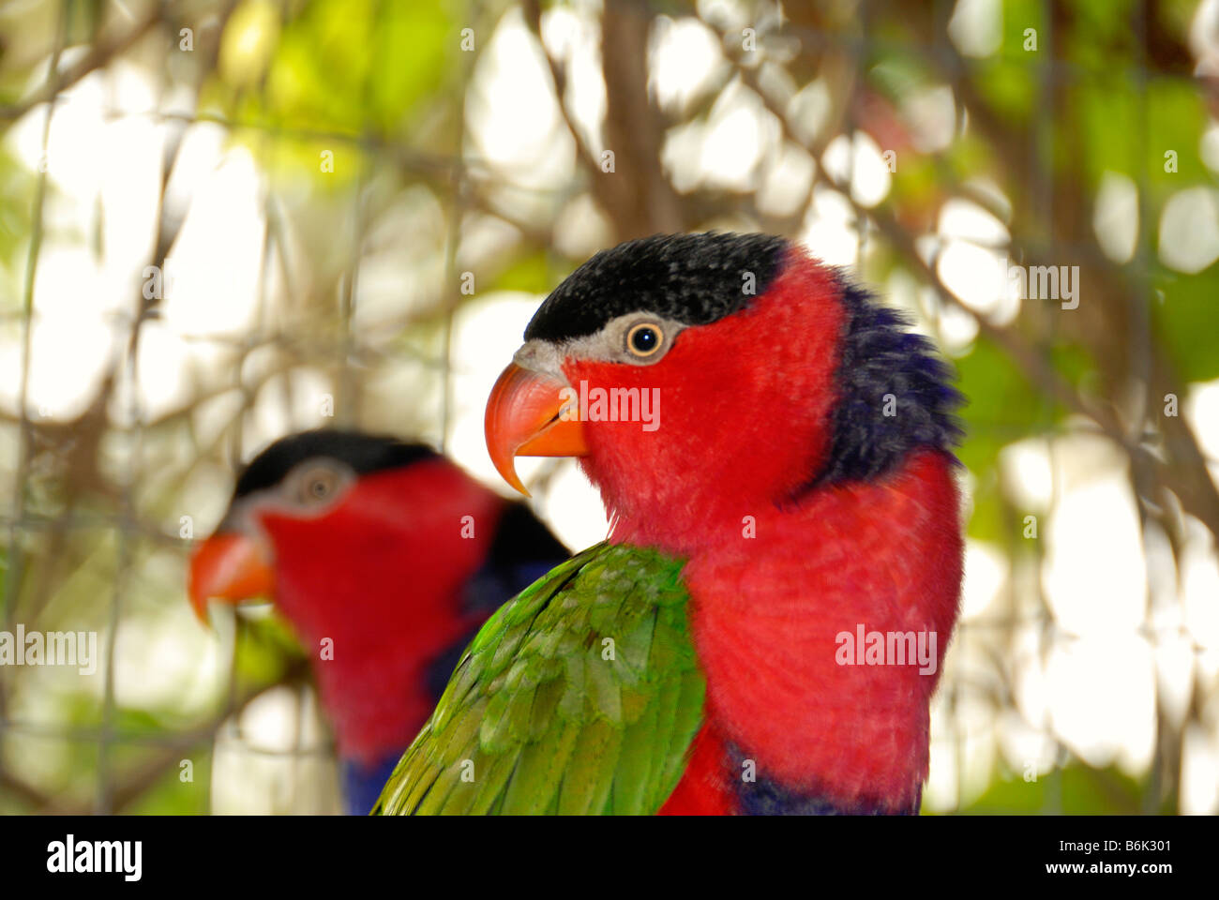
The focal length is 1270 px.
[request] Can I get the width of the parrot near (714, 549)?
[reply] Around 2.7 inches.
